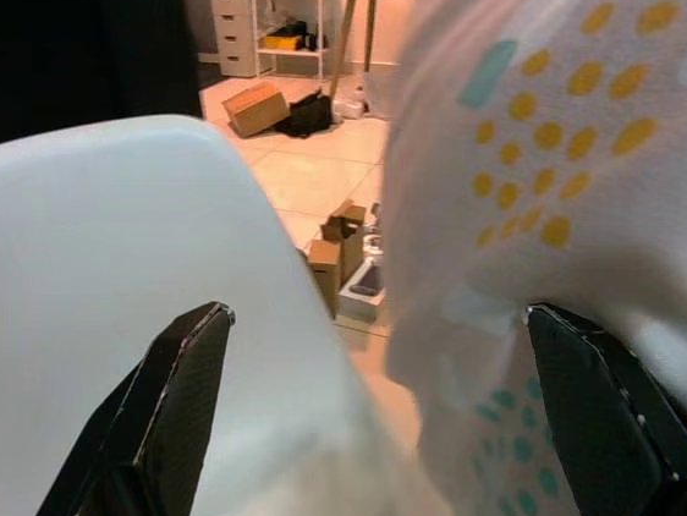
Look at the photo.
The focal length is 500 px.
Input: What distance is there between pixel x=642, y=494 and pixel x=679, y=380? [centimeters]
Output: 2.2
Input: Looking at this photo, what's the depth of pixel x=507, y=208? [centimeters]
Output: 12.3
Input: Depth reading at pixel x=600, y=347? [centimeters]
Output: 8.2
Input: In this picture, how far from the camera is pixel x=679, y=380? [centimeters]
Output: 8.2
